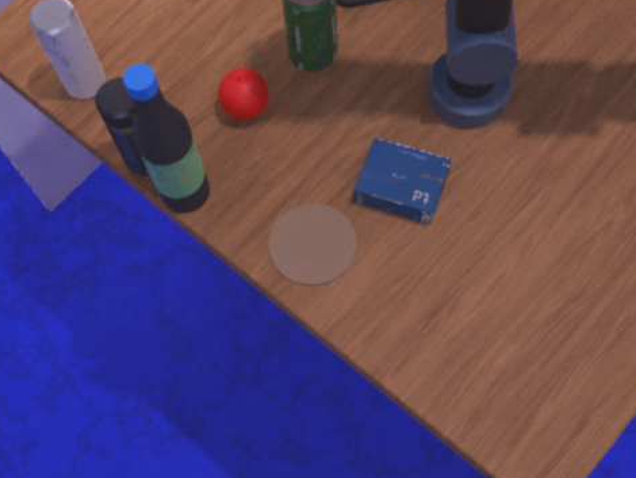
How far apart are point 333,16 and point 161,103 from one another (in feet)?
0.888

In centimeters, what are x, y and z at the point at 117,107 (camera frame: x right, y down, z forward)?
(-21.6, -14.0, 90.1)

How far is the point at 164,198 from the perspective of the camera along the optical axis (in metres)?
0.973

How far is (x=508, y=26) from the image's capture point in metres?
0.907

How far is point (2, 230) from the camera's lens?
71.81 inches

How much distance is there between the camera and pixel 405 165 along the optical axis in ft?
3.196

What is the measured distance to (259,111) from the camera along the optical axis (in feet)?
3.342

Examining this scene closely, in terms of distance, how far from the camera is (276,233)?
0.975m

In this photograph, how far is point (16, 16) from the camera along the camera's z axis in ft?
3.698

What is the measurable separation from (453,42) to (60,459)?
115.3cm

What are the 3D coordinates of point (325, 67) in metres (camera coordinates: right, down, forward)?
(0.009, -0.213, 1.062)

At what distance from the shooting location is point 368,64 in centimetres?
107.1

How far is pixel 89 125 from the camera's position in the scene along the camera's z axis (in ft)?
3.453

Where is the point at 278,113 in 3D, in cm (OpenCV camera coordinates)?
(-5.0, -15.5, 104.8)
